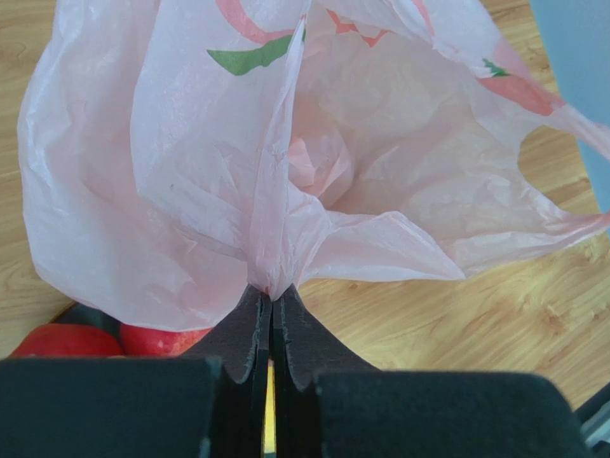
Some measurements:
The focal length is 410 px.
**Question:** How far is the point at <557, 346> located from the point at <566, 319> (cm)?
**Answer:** Around 4 cm, point to point.

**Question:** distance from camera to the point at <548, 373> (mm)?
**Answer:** I'd say 521 mm.

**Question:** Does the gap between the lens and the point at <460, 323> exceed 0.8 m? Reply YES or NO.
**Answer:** NO

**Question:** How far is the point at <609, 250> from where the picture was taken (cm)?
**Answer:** That's 60 cm.

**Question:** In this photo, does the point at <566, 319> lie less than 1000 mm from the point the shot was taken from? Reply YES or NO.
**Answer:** YES

